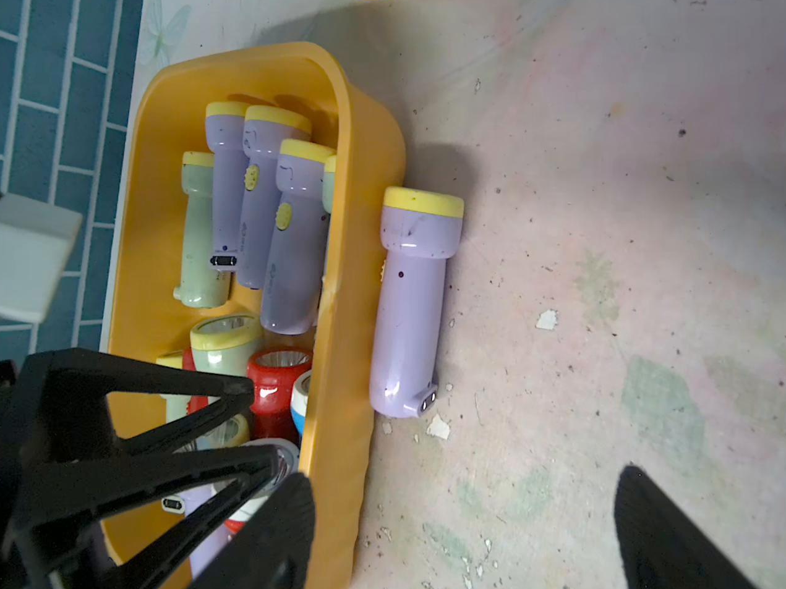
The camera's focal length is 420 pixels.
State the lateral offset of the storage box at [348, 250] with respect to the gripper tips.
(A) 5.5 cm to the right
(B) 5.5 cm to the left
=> (B) 5.5 cm to the left
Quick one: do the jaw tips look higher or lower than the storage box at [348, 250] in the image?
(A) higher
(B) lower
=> (B) lower
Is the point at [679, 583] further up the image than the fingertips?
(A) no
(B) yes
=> (A) no
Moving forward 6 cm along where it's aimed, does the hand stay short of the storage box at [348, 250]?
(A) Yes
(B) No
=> (A) Yes
